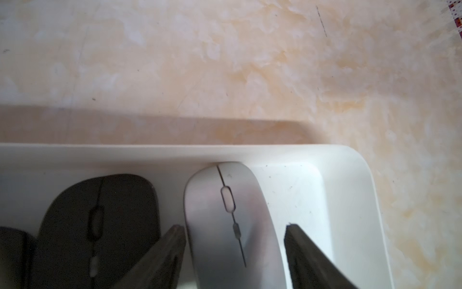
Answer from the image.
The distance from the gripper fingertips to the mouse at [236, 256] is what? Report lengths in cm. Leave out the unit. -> 1.7
